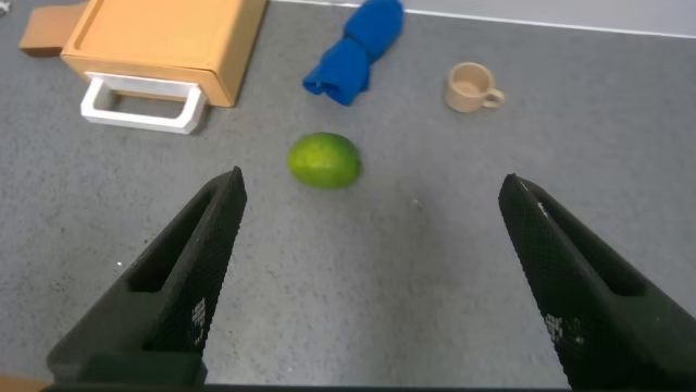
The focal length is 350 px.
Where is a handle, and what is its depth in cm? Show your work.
Position in the image: (107, 82)
Endpoints: (84, 97), (201, 110)
Apparent span = sqrt((201 - 84)**2 + (110 - 97)**2) = 118 px
Physical span ~ 15.2 cm
Distance from the camera = focal length * physical span / apparent span = 350 * 15.2 / 118 = 45.1 cm
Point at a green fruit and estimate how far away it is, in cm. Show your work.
Position in the image: (322, 157)
Endpoints: (287, 160), (359, 160)
Apparent span = 359 - 287 = 72 px
Physical span ~ 8.2 cm
Distance from the camera = focal length * physical span / apparent span = 350 * 8.2 / 72 = 39.9 cm
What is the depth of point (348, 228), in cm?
41.6
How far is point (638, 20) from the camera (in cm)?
49.6
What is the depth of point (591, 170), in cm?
43.6
